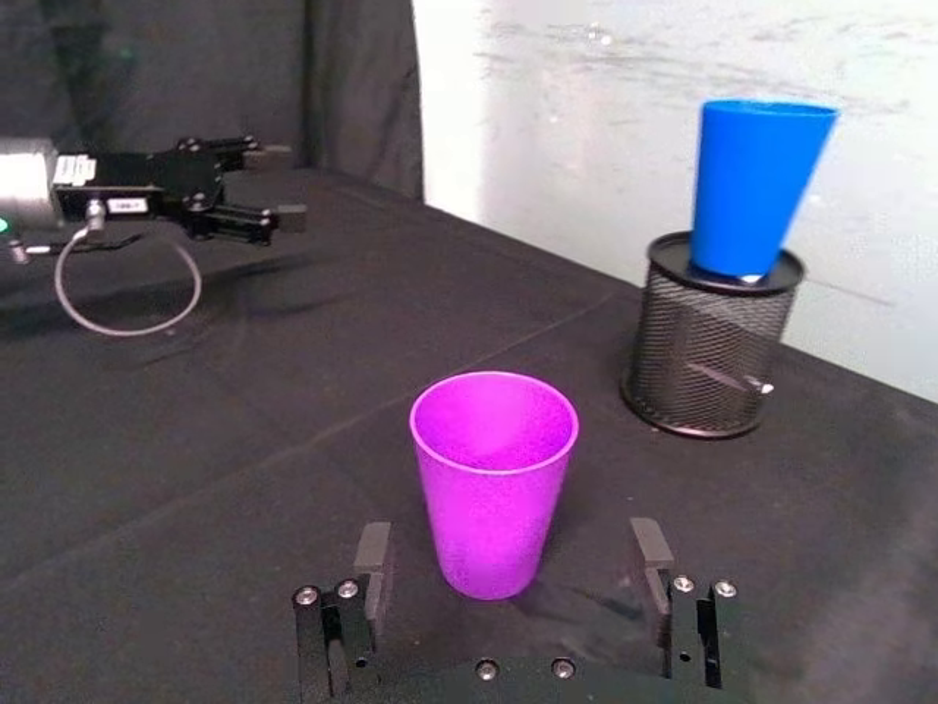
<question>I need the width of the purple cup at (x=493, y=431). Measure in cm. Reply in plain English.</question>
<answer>The width of the purple cup at (x=493, y=431) is 5.5 centimeters.</answer>
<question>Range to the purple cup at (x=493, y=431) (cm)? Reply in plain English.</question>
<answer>The purple cup at (x=493, y=431) has a depth from the camera of 26.2 centimeters.</answer>
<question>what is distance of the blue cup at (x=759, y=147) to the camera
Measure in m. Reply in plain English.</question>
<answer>In camera coordinates, the blue cup at (x=759, y=147) has a depth of 0.268 meters.</answer>
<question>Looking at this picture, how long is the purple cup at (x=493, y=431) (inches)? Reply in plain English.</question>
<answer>Tip to tip, the purple cup at (x=493, y=431) measures about 3.7 inches.</answer>
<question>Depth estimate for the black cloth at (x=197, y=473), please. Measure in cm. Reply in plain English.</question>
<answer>The depth of the black cloth at (x=197, y=473) is 30.8 centimeters.</answer>
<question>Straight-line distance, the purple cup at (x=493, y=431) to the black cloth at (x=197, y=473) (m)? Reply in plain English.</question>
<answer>Measured in 3D, the distance from the purple cup at (x=493, y=431) to the black cloth at (x=197, y=473) is 0.166 meters.</answer>
